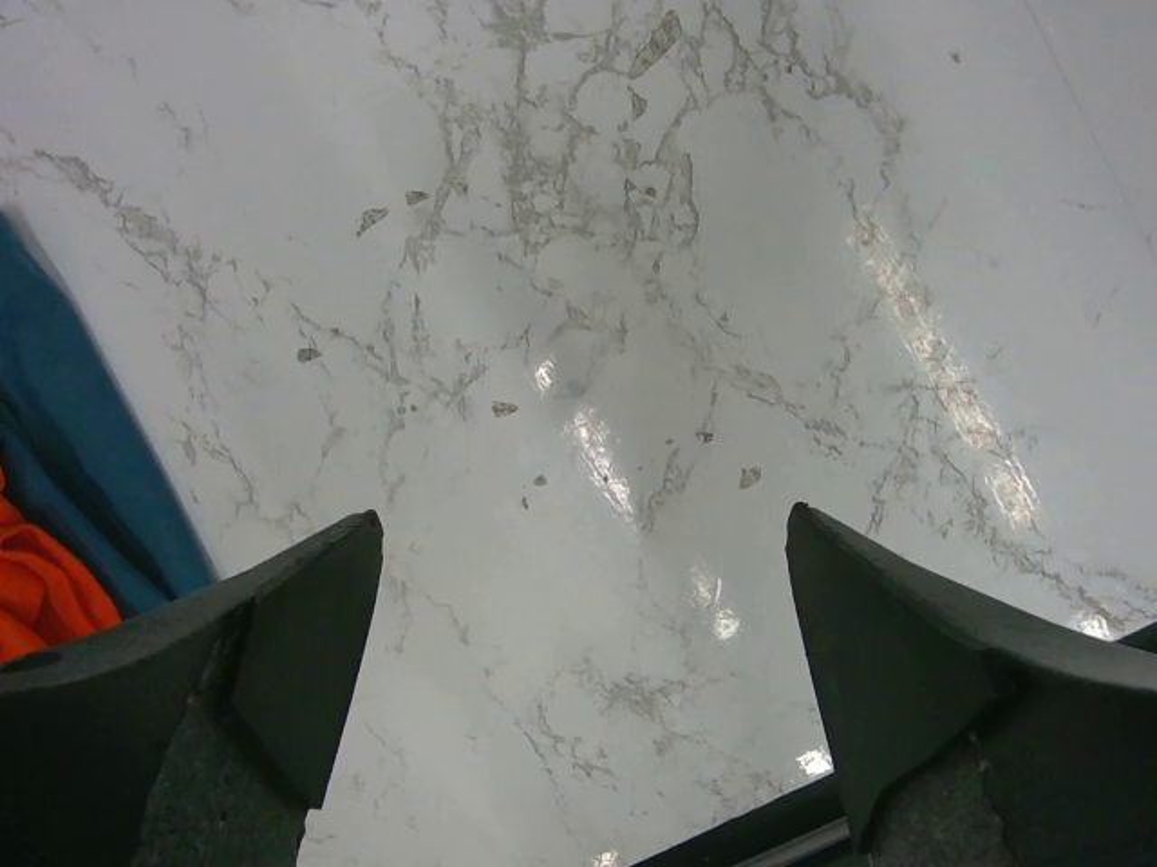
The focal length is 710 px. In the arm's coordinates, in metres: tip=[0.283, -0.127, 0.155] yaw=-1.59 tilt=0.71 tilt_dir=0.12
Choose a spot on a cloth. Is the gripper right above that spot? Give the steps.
Cloth: at (85, 477)
Spot straight below the gripper: (625, 421)
Error right in the image ≈ -0.237 m
Error up in the image ≈ -0.028 m
Image right, in the arm's axes = (cos(yaw), sin(yaw)) = (cos(-1.59), sin(-1.59)) = (-0.019, -1.000)
Image up, in the arm's axes = (-sin(yaw), cos(yaw)) = (1.000, -0.019)
Move = error right × image right + error up × image up = -0.237 × (-0.019, -1.000) + (-0.028) × (1.000, -0.019) = (-0.023, 0.238) m
New position = tip + move = (0.283, -0.127) + (-0.023, 0.238) = (0.260, 0.111) m
Length of the move = √((-0.023)² + 0.238²) = 0.239 m
Lined up (within 0.02 m)? 0.239 ≥ 0.02, so no
